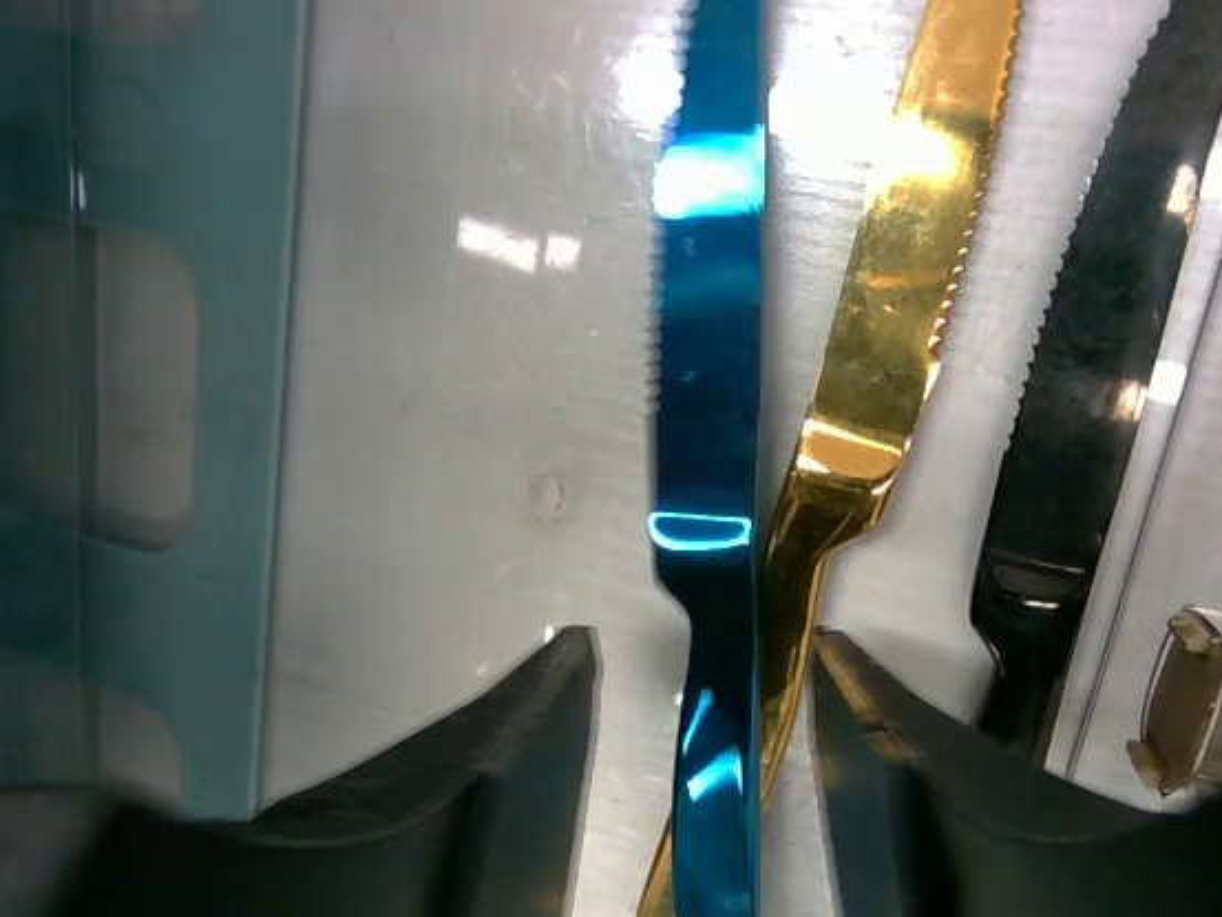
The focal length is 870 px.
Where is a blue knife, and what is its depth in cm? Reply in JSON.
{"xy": [710, 177], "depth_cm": 14.8}
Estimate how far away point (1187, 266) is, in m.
0.141
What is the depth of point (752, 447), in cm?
15.2
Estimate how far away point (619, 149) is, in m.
0.159
